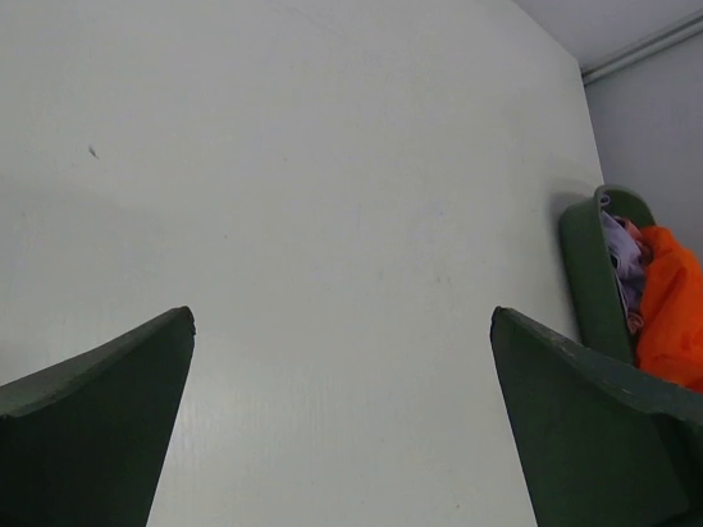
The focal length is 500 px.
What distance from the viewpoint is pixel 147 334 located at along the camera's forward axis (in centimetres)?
11.7

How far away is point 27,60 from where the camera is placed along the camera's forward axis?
256 millimetres

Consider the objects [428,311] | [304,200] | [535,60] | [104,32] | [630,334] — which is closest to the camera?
[104,32]

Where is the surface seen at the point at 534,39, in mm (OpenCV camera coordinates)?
(284, -350, 785)

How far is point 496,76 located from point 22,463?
2.240 feet

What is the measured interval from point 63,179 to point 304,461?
0.22 m

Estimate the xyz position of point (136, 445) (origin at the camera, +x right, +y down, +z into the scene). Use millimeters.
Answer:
(-47, 40, 109)

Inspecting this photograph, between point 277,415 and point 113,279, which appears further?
point 277,415

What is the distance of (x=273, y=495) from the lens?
0.30 meters

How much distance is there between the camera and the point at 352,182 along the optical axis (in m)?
0.41

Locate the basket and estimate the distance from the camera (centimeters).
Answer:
(590, 280), 61.9 centimeters

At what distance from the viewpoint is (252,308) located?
0.32 meters

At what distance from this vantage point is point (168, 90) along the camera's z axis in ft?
1.02

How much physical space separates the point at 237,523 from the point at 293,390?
82 millimetres

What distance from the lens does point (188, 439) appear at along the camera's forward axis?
10.72 inches

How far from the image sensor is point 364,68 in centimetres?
45.8

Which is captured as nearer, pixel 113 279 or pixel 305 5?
pixel 113 279

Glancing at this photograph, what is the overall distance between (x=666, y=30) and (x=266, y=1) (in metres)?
0.79

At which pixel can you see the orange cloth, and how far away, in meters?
(676,315), 0.586 meters
